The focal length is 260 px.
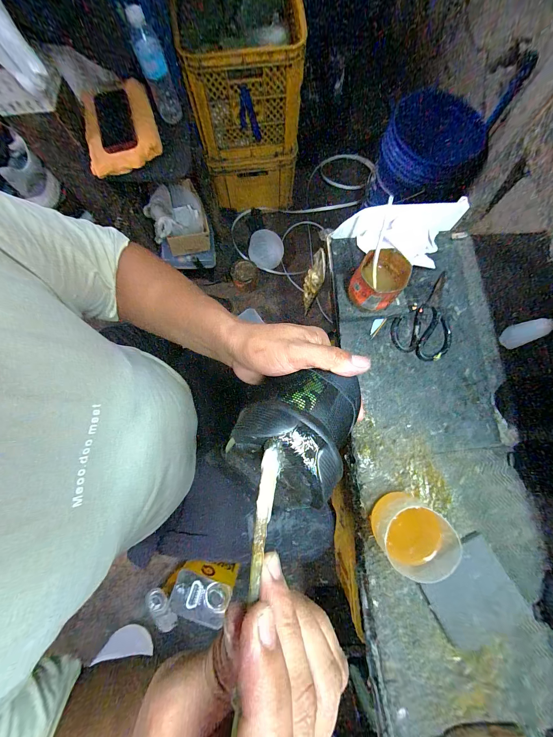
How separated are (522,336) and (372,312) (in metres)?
0.25

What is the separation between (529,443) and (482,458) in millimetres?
89

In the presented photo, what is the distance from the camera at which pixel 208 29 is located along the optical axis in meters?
0.63

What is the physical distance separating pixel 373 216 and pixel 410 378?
0.984ft

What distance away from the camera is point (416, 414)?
0.45 meters

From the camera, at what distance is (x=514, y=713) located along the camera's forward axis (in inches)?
14.00

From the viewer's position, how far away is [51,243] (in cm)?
23.5

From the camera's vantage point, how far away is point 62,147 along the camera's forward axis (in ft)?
2.16

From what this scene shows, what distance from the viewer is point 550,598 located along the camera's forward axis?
0.39 metres

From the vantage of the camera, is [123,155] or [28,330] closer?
[28,330]

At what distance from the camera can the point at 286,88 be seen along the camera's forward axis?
78.4cm

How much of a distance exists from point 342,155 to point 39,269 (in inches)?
50.22

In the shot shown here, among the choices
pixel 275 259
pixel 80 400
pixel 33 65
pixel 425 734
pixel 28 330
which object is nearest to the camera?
pixel 28 330

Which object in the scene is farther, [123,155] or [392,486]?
[123,155]

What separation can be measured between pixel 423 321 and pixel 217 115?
94.2 centimetres

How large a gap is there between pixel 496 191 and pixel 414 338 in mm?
263

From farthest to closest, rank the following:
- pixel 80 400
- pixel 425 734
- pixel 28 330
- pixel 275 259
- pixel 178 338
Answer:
1. pixel 275 259
2. pixel 425 734
3. pixel 178 338
4. pixel 80 400
5. pixel 28 330

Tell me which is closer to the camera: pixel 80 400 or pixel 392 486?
pixel 80 400

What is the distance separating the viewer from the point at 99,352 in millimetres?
248

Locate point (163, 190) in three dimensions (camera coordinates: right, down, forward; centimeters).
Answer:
(-37.7, -59.4, 87.3)

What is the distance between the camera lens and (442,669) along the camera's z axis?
0.36 metres

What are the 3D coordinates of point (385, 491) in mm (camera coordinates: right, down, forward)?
(172, 193, 411)

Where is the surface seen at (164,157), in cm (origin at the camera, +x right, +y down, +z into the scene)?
(-33.8, -63.8, 79.1)
